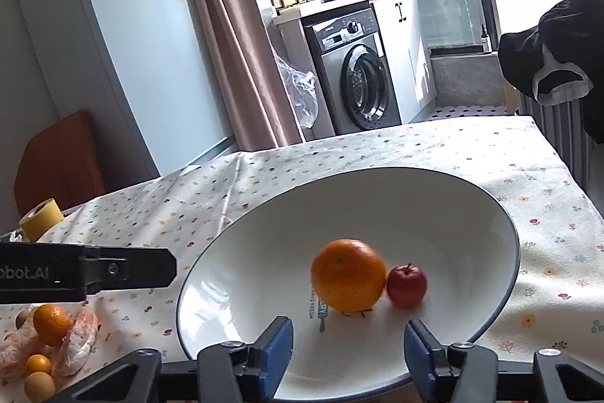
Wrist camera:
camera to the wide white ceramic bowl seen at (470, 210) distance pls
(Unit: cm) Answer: 24.7 cm
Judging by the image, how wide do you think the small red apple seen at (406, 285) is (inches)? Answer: 0.9 in
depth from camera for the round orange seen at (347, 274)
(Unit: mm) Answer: 219 mm
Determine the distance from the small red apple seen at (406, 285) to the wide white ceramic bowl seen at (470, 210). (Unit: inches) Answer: 2.7 in
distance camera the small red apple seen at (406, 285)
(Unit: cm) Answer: 21.7 cm
